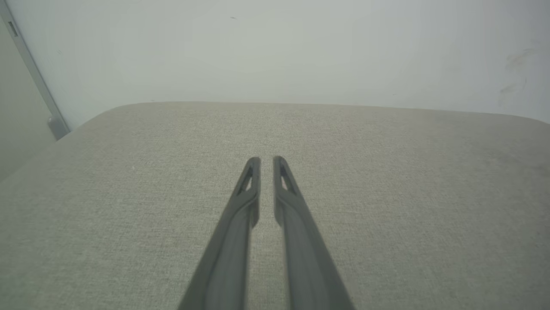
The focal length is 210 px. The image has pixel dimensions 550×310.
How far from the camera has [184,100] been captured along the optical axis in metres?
0.665

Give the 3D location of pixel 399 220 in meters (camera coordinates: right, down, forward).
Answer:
(0.131, 0.076, 0.216)

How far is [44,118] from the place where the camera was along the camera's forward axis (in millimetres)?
649

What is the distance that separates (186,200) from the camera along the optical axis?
0.750 ft

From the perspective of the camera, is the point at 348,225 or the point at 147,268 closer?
the point at 147,268

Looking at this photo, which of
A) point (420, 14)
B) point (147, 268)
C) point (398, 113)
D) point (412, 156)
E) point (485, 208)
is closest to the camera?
point (147, 268)

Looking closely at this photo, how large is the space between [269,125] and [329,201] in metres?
0.185

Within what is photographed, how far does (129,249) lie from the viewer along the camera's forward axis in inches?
7.23

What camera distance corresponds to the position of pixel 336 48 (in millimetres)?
575

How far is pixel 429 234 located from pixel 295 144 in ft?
0.623

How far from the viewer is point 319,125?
37.5cm

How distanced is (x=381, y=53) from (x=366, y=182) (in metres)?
0.480

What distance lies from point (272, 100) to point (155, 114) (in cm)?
34.3

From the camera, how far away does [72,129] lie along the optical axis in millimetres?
733

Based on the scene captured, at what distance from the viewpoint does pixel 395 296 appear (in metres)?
0.166

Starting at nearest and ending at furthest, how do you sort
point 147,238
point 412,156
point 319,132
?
point 147,238 < point 412,156 < point 319,132

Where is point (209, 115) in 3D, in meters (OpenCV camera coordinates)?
(-0.125, -0.063, 0.414)

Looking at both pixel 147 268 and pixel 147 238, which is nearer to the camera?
pixel 147 268

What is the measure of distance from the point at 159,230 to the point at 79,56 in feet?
2.271

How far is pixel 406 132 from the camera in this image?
36.2cm

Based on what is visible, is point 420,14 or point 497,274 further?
point 420,14

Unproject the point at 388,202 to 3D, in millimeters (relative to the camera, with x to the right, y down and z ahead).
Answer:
(129, 62, 235)

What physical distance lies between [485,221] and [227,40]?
2.028ft
